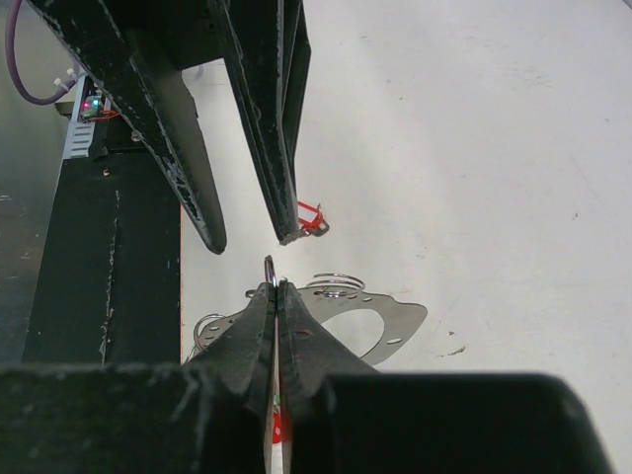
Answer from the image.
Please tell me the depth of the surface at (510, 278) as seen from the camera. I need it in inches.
16.6
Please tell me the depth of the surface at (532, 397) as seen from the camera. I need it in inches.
1.3
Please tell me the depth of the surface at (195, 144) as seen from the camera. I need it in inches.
6.3
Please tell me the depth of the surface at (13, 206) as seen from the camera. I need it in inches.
16.2
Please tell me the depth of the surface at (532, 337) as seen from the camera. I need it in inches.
15.5
